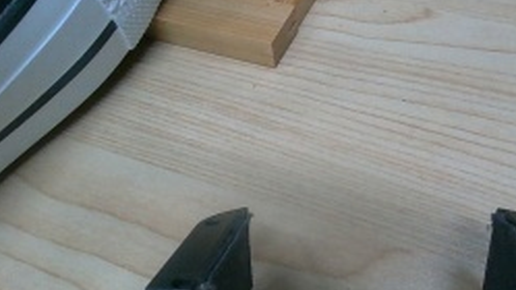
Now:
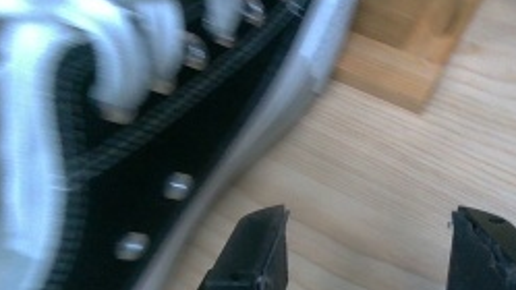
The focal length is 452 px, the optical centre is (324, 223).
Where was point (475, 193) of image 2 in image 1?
[348, 148]
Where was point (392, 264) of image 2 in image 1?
hidden
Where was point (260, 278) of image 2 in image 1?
on the gripper
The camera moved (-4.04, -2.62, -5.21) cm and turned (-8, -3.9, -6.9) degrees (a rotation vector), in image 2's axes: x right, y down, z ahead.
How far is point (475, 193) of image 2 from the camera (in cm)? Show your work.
Match in image 1: (348, 148)
Lens distortion: small
Without the rotation = (348, 148) rotated by (8, 3.9, 6.9) degrees = (393, 86)
Parallax in y = 86 - 193 = -107 px
Pixels from centre = 86 - 223 = -137 px
Depth = (focal length · move down - pixels from centre · move ahead) / parallax = (452 · (-2.62) - (-137) · (-5.21)) / (-107) = (-1184.24 - 713.77) / (-107) = -1898.01 / (-107) = 17.7 cm
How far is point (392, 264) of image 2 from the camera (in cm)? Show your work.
Match in image 1: hidden, so can't triangulate
Depth ≈ 16.8 cm
